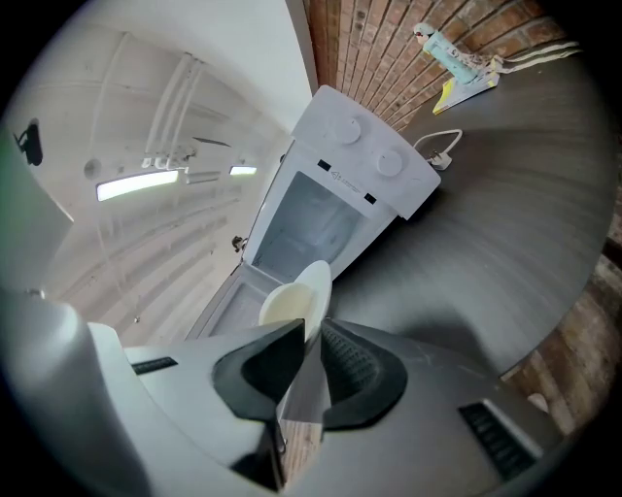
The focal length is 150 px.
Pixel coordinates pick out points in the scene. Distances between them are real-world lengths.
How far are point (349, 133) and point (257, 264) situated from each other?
377mm

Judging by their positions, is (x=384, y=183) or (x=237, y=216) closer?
(x=384, y=183)

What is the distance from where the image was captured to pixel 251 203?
476.7cm

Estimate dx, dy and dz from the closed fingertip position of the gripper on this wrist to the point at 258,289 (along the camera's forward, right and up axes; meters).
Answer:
(0.257, -0.138, -0.062)

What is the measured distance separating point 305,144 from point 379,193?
0.142 metres

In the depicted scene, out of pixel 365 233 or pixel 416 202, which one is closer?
pixel 416 202

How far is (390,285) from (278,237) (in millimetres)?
438

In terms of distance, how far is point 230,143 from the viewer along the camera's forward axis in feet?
8.635

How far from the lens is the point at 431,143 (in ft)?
0.933

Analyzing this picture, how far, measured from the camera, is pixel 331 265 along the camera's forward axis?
1.196 ft

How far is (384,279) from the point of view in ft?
0.778

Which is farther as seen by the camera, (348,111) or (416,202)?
(416,202)

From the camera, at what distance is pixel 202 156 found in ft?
6.013

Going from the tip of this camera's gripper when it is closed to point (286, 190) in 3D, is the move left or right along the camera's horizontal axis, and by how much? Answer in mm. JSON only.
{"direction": "left", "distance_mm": 46}

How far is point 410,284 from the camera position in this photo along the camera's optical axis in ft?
0.591

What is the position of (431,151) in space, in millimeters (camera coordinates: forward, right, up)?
(275, 300, 241)

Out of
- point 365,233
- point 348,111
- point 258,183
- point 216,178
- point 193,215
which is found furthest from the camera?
point 258,183

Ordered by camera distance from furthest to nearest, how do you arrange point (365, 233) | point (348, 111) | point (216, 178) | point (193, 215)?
point (193, 215) > point (216, 178) > point (365, 233) > point (348, 111)

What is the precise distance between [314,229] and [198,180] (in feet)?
8.970

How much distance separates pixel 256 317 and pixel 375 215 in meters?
0.358

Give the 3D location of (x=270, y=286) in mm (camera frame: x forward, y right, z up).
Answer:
(384, -116, -111)

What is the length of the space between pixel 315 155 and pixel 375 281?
251mm

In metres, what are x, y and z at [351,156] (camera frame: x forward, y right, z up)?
(0.199, 0.058, 0.136)

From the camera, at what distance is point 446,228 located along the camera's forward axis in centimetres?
16.6

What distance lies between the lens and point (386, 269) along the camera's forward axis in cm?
24.6

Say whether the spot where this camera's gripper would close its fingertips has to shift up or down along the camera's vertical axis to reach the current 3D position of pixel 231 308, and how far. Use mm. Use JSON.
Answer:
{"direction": "down", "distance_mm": 93}

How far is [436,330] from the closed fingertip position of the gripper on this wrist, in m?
0.140
